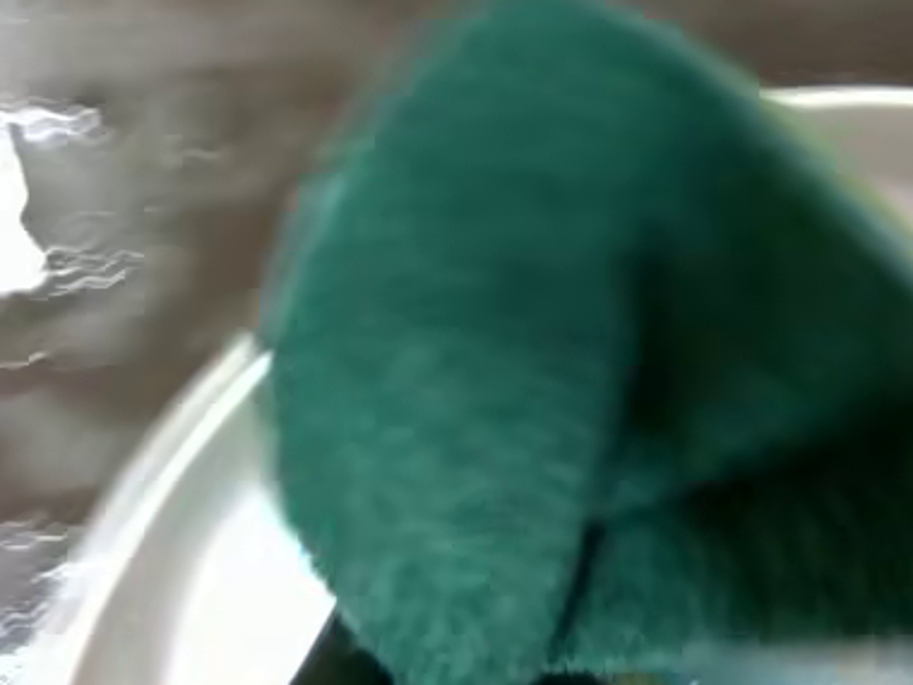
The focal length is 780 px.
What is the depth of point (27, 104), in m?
0.091
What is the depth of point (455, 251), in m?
0.097
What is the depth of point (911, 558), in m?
0.113
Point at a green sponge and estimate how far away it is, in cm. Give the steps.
Position in the image: (647, 347)
Endpoints: (602, 2), (696, 642)
Span in the image = sqrt((696 - 602)**2 + (642 - 2)**2) = 647 px
Actual span ~ 8.5 cm
Depth = focal length * actual span / span in the image = 780 * 8.5 / 647 = 10.2 cm
